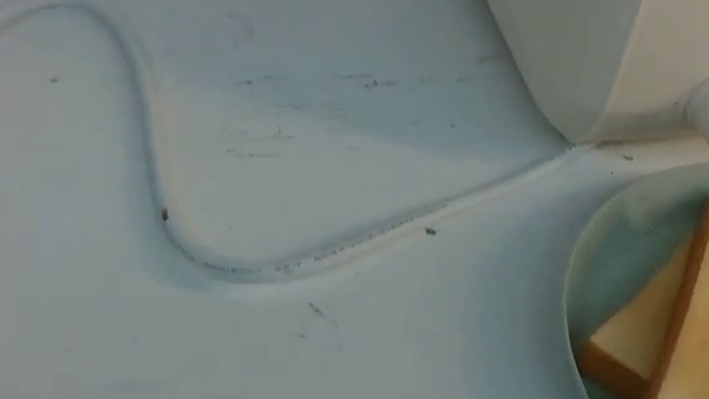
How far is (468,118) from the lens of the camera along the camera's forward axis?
1.621 ft

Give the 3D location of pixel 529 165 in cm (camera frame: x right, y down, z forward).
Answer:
(7.4, -1.4, 47.9)

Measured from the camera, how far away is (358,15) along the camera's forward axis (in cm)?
53.1

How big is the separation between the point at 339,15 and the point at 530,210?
0.449 feet

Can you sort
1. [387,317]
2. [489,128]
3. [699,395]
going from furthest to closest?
1. [489,128]
2. [387,317]
3. [699,395]

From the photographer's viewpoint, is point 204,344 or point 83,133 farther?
point 83,133

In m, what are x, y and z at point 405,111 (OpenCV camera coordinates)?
(0.022, -0.038, 0.491)

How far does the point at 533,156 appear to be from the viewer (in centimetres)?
48.3

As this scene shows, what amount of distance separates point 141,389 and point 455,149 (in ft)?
0.572

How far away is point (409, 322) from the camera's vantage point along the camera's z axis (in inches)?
16.38

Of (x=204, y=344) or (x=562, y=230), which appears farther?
(x=562, y=230)

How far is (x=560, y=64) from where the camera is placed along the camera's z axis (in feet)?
1.520

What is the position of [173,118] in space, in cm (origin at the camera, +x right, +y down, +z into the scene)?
(-7.4, -3.3, 47.0)

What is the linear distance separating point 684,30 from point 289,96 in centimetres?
16.5

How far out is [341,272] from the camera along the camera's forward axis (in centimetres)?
42.7

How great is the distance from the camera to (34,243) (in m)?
0.417

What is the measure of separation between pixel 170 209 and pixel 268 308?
57 millimetres

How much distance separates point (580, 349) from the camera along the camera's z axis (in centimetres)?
40.5

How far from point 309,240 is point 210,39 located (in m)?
0.120

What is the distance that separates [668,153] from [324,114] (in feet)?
0.496

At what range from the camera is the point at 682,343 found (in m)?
0.386

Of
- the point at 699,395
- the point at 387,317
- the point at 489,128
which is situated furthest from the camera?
the point at 489,128

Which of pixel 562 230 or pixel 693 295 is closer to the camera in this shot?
pixel 693 295
